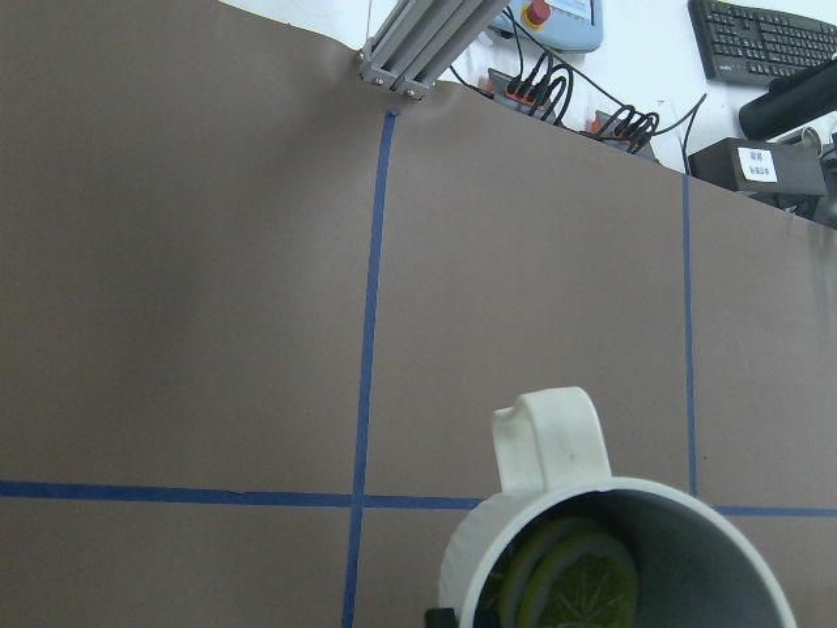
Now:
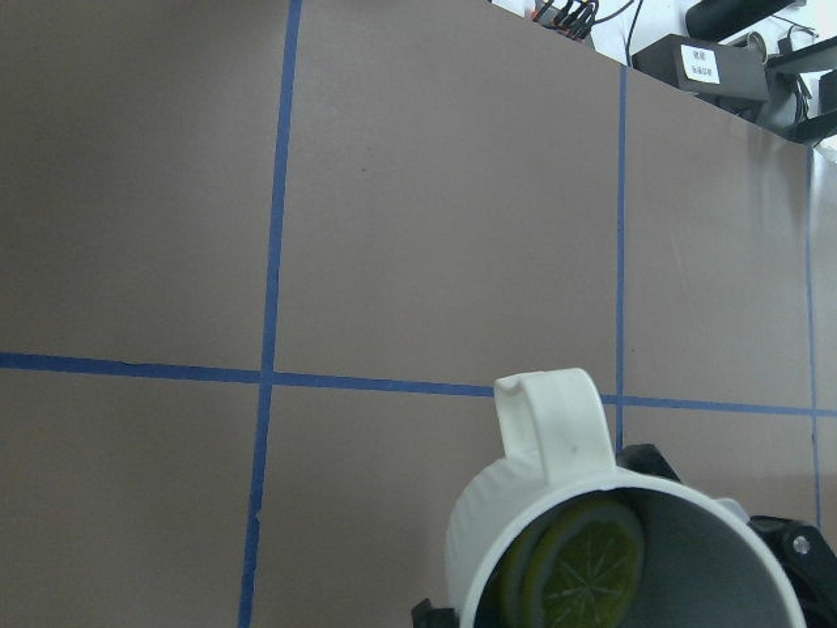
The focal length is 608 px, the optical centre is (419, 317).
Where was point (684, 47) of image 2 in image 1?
[741, 150]
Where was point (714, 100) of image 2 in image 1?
[772, 198]
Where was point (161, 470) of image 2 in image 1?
[262, 596]
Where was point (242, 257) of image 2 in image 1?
[337, 384]
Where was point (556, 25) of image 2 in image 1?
[617, 136]
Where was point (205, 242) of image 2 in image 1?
[304, 372]
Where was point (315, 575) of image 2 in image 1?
out of view
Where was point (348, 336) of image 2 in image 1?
[432, 457]
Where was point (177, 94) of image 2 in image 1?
[281, 236]
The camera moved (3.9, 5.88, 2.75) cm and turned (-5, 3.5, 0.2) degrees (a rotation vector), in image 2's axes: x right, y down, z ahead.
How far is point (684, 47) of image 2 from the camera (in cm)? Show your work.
Match in image 1: (741, 150)
Lens distortion: small
With the camera's turn undone = (741, 150) rotated by (5, -3.5, -0.2) degrees = (702, 96)
Parallax in y = 96 - 47 = 49 px
Pixels from centre = 96 - 317 = -221 px
Depth = (focal length × move down - pixels from centre × move ahead) / parallax = (608 × 5.88 - (-221) × 2.75) / 49 = (3575.04 - (-607.75)) / 49 = 4182.79 / 49 = 85.4 cm
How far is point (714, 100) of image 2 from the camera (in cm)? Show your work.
Match in image 1: (772, 198)
Lens distortion: small
With the camera's turn undone = (772, 198) rotated by (5, -3.5, -0.2) degrees = (730, 146)
Parallax in y = 146 - 100 = 46 px
Pixels from centre = 146 - 317 = -171 px
Depth = (focal length × move down - pixels from centre × move ahead) / parallax = (608 × 5.88 - (-171) × 2.75) / 46 = (3575.04 - (-470.25)) / 46 = 4045.29 / 46 = 87.9 cm
